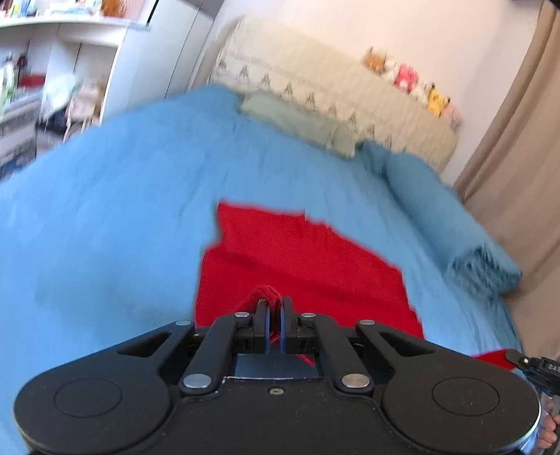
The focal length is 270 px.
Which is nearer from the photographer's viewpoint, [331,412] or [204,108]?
[331,412]

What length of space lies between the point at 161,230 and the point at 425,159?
1902mm

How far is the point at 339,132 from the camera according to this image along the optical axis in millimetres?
1403

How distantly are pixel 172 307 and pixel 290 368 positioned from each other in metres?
0.172

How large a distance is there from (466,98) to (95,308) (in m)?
2.470

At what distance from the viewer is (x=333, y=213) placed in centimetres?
76.8

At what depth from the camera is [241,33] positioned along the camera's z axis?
1442 millimetres

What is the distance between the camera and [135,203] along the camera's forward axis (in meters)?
0.434

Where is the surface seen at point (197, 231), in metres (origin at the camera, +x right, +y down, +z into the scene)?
(-0.144, 0.006, 0.455)

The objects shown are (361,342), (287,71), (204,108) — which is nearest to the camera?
(361,342)

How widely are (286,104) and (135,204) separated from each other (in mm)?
1188

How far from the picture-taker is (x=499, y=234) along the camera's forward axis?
1.012 metres

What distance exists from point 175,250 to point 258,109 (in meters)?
1.099

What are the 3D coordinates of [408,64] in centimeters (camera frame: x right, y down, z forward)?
(94.3, -121.7, 154.5)

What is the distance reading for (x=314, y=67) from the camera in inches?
60.66

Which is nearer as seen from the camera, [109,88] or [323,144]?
[109,88]

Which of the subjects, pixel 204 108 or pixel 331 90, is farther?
pixel 331 90

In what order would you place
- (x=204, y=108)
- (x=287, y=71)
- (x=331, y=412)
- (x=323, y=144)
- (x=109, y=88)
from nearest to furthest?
(x=331, y=412)
(x=109, y=88)
(x=204, y=108)
(x=323, y=144)
(x=287, y=71)

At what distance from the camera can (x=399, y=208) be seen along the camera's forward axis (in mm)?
1117

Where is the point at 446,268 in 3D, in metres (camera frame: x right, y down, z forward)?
(0.571, 0.131, 0.784)

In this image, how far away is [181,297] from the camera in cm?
33.5

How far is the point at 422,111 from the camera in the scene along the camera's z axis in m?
1.617

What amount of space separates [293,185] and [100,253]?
0.590 metres
